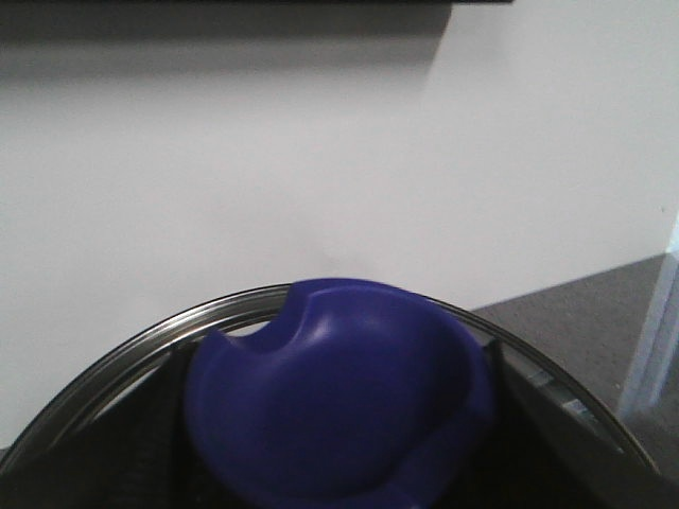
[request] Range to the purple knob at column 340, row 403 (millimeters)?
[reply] 106mm.
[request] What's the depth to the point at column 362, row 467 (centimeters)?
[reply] 9.9cm.
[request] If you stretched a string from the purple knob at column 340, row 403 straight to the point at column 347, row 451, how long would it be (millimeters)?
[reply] 9mm.
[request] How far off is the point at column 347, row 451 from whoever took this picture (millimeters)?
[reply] 100mm.
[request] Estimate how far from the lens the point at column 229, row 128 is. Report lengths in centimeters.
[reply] 36.8cm.
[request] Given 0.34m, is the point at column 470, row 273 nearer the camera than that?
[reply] No.
